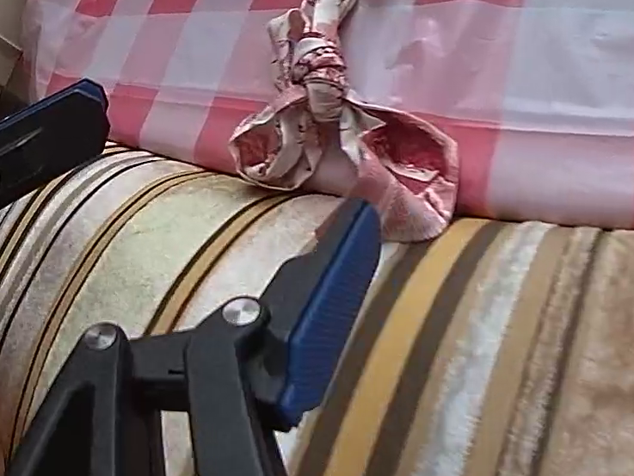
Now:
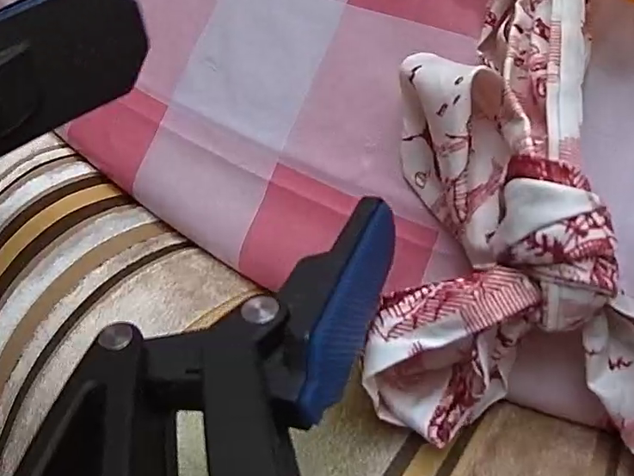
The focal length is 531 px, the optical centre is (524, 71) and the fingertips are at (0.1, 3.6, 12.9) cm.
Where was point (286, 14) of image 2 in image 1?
[218, 24]
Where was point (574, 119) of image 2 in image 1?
[327, 16]
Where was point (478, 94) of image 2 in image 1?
[291, 21]
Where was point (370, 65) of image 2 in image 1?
[258, 35]
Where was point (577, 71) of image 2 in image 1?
out of view
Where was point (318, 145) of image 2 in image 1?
[234, 80]
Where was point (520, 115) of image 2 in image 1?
[305, 21]
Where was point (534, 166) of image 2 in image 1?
[305, 35]
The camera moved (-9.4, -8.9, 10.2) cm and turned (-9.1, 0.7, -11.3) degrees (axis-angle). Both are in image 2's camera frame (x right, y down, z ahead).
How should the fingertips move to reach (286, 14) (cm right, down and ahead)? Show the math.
Match in image 1: (218, 24)
Lens distortion: too large to triangulate
Depth ~ 16.8 cm
Right of the camera ~ -8.1 cm
Down from the camera ~ -2.0 cm
From the fingertips = (right, down, depth) - fingertips = (-8.1, -2.0, 16.8) - (0.1, 3.6, 12.9) = (-8.2, -5.6, 3.9) cm
Between the fingers? no
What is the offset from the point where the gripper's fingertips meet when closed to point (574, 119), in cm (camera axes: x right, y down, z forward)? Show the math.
Match in image 1: (327, 16)
Lens distortion: too large to triangulate
Depth ~ 12.0 cm
Right of the camera = (x - centre x) * depth / focal length = (574 - 524) * 12.0 / 531 = 1.1 cm
Down from the camera = (y - centre y) * depth / focal length = (119 - 71) * 12.0 / 531 = 1.1 cm
From the fingertips = (right, down, depth) - fingertips = (1.1, 1.1, 12.0) - (0.1, 3.6, 12.9) = (1.0, -2.5, -0.9) cm
Between the fingers? no
